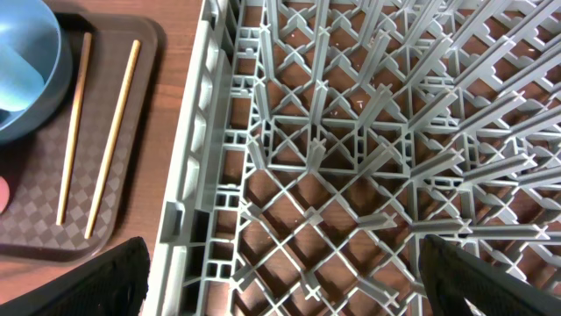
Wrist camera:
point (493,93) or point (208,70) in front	point (208,70)
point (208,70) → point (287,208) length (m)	0.16
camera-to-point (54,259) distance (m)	0.29
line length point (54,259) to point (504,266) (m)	0.45
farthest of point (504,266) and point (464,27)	point (464,27)
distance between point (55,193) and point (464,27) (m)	0.48
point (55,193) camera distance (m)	0.31
